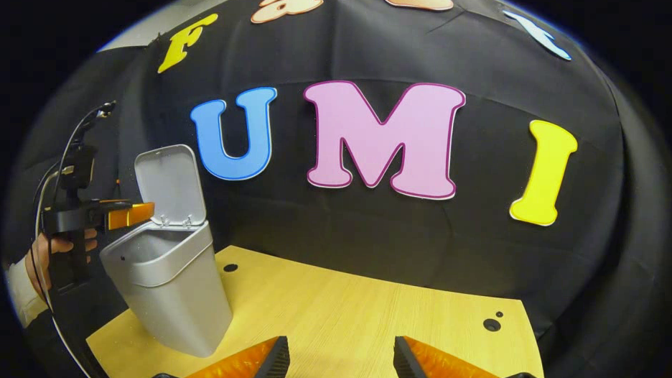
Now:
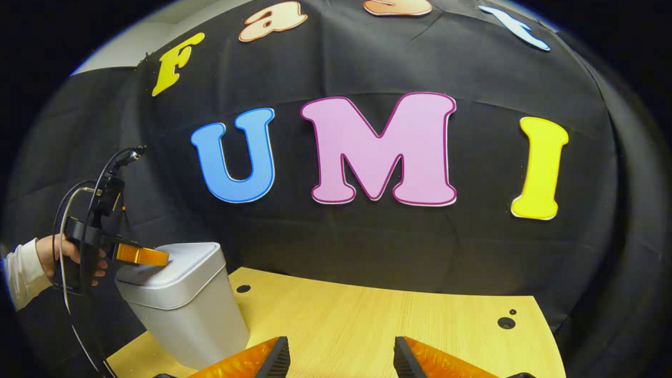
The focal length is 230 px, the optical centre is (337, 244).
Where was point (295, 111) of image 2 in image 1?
[298, 92]
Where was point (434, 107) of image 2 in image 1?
[442, 99]
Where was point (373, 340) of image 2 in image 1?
[358, 328]
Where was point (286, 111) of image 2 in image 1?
[289, 91]
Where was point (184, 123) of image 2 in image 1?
[186, 99]
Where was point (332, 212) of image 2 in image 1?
[326, 196]
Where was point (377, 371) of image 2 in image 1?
[360, 359]
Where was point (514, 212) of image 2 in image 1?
[512, 214]
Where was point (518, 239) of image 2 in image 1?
[513, 242]
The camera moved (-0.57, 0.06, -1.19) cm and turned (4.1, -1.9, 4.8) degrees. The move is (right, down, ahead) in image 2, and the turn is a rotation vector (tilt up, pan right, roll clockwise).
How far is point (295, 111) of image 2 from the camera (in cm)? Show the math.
Same point in image 1: (298, 92)
Lens distortion: too large to triangulate
Depth ≈ 46.7 cm
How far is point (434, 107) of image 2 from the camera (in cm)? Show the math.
Same point in image 1: (442, 99)
Lens distortion: too large to triangulate
Depth ≈ 37.1 cm
